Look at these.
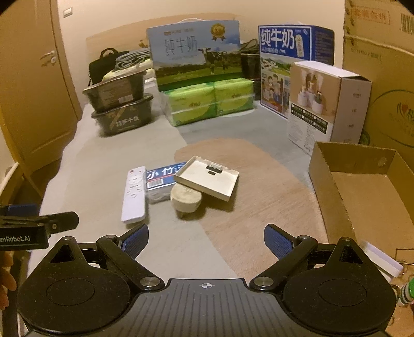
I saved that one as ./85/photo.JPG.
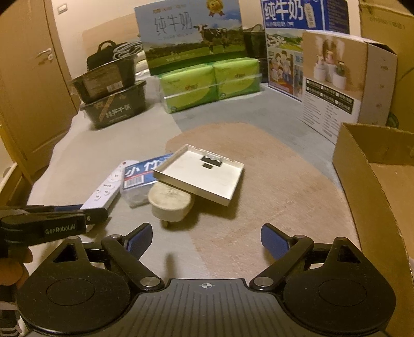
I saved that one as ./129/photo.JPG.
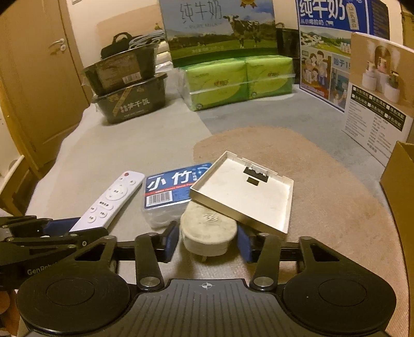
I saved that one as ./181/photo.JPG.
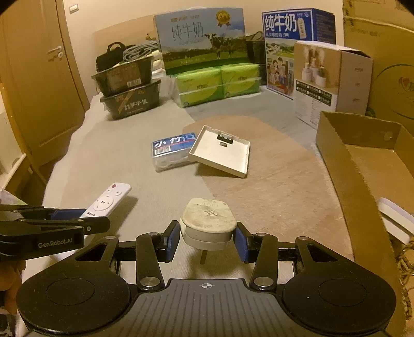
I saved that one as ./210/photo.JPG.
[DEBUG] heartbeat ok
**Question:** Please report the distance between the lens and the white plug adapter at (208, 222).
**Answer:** approximately 12.7 centimeters

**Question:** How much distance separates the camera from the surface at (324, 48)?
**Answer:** approximately 24.0 centimeters

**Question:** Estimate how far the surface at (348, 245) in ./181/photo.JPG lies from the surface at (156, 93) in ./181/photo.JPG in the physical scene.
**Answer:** approximately 47.4 centimeters

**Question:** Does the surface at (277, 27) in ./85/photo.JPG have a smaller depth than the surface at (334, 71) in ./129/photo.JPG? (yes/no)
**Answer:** no

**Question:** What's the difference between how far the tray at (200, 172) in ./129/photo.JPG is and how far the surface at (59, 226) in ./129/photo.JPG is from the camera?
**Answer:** approximately 10.0 centimeters

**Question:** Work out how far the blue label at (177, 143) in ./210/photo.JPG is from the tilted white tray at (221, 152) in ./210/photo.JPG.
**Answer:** approximately 7.5 centimeters

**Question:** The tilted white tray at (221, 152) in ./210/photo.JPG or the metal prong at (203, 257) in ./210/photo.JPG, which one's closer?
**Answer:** the metal prong

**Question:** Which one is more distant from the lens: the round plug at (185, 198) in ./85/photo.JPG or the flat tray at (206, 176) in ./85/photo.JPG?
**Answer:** the flat tray

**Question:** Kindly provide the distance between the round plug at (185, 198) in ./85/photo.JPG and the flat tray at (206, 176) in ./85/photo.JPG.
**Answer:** approximately 6.3 centimeters

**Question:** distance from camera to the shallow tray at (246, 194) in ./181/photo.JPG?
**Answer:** approximately 17.5 centimeters

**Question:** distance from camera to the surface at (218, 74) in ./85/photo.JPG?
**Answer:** approximately 53.0 centimeters

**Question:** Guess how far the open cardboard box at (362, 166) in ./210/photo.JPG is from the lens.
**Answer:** approximately 25.1 centimeters

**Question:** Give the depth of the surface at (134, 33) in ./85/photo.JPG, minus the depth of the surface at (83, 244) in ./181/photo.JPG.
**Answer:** 100.7 centimeters

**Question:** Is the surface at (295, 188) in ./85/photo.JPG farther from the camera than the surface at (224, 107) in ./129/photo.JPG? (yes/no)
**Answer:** no

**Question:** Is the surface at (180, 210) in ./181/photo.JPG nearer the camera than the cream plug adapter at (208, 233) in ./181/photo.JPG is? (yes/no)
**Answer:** no

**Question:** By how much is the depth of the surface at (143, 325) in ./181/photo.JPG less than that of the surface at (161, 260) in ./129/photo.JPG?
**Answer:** 14.1 centimeters

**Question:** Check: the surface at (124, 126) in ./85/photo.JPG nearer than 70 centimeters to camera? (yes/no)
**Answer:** yes

